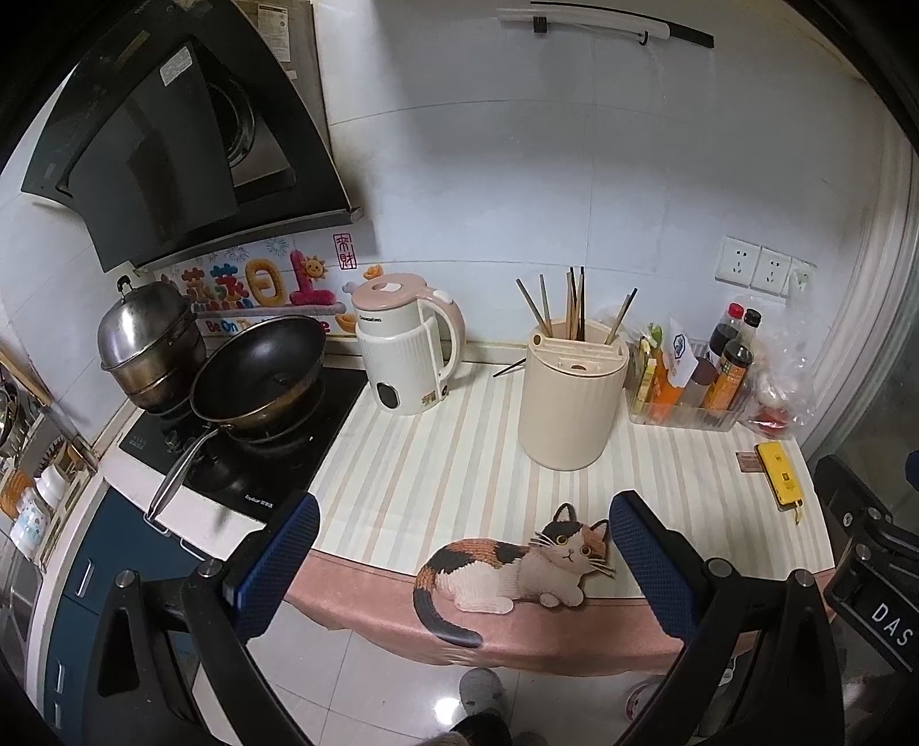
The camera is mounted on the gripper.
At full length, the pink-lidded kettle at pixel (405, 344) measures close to 252 mm.
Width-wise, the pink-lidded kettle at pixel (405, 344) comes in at 179 mm.
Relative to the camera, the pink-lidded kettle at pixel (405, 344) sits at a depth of 550 mm.
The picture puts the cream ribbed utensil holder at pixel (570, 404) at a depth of 437 mm.
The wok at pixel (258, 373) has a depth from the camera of 669 mm.
